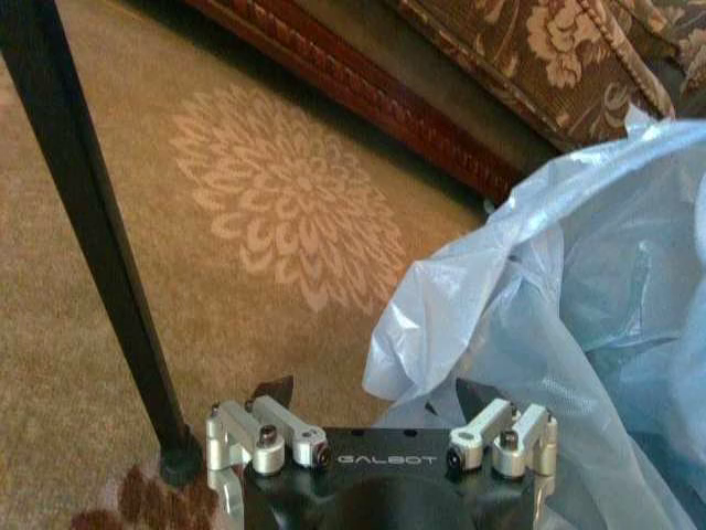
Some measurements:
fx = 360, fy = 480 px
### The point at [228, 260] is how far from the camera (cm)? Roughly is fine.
46

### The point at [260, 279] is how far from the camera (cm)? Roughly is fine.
48

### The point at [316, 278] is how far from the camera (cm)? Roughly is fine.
54

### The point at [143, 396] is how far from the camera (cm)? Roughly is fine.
25

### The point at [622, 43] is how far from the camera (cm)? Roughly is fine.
78

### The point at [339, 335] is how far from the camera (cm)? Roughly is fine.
51

